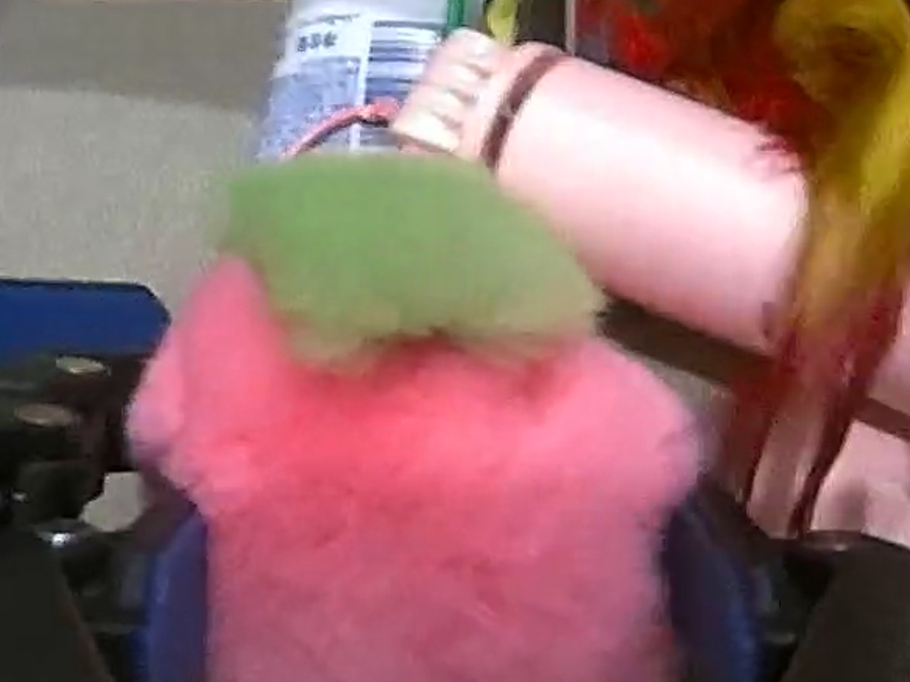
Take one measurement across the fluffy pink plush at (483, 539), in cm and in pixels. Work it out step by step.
Actual size ≈ 4.3 cm
Opposite edges: (201, 510), (657, 557)
Apparent size = √((657 - 201)² + (557 - 510)²) = 458 px
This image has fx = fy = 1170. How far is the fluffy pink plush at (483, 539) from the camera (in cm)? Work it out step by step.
Distance from the camera = focal length · actual size / apparent size = 1170 · 4.3 / 458 = 11.0 cm
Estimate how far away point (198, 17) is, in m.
0.27
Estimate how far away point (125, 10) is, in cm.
28.9
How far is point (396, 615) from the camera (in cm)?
10.0
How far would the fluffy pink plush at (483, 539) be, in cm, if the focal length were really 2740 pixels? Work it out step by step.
Distance from the camera = focal length · actual size / apparent size = 2740 · 4.3 / 458 = 25.7 cm
